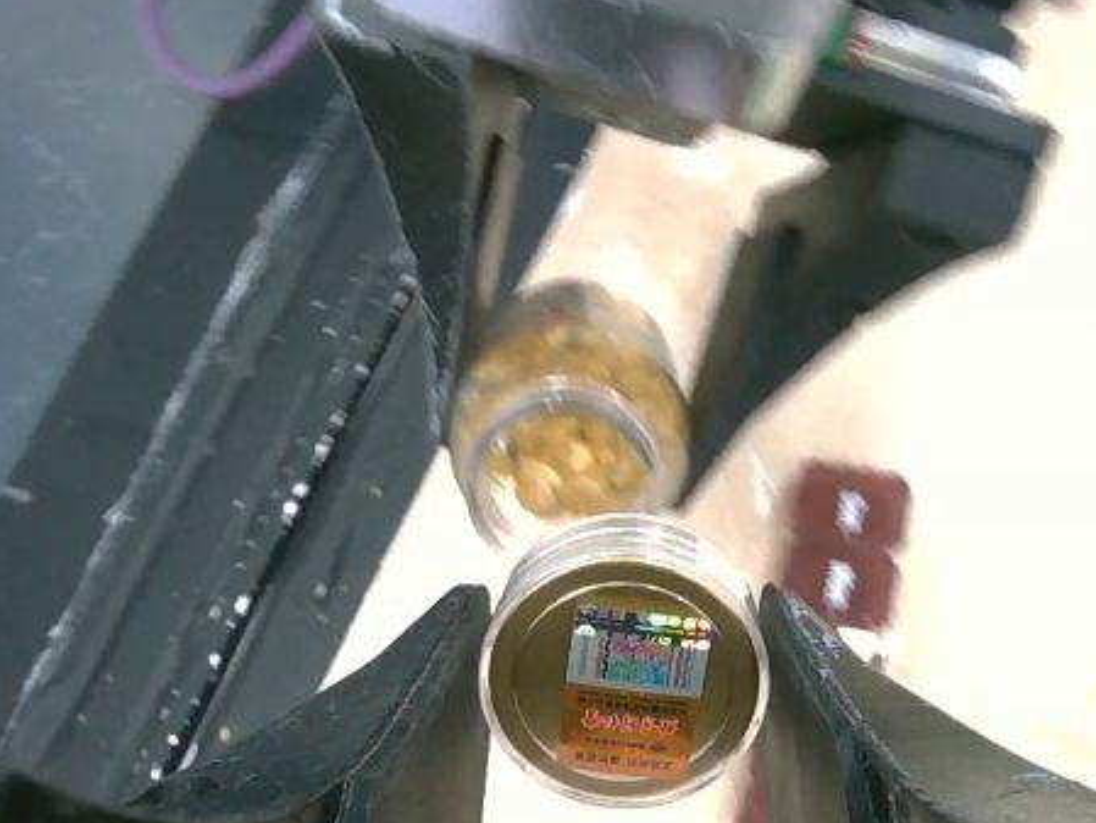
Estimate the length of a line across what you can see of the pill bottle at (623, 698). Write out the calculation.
Physical span ≈ 4.1 cm
Opposite edges: (623, 514), (623, 804)
Apparent span = 804 - 514 = 290 px
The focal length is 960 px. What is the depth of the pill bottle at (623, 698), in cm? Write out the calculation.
Distance = focal length * physical span / apparent span = 960 * 4.1 / 290 = 13.6 cm
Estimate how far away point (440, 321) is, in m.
0.19
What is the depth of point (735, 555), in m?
0.36
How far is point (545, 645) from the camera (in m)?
0.13
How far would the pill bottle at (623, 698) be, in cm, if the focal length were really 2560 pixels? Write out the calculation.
Distance = focal length * physical span / apparent span = 2560 * 4.1 / 290 = 36.2 cm
